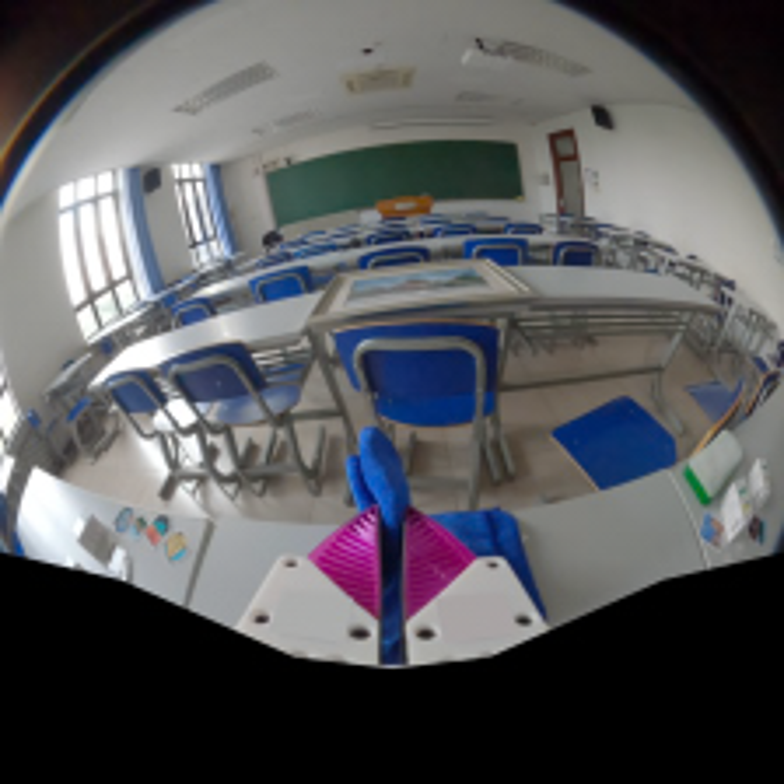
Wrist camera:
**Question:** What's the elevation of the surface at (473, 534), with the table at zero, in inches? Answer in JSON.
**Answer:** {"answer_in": 0.7}

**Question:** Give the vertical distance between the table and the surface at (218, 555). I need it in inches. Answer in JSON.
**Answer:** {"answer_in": 0.0}

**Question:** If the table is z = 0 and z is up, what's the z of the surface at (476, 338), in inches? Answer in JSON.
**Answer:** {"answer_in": 0.0}

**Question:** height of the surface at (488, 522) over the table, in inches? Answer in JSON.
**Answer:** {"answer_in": 0.6}

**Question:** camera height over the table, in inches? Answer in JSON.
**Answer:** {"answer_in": 11.6}

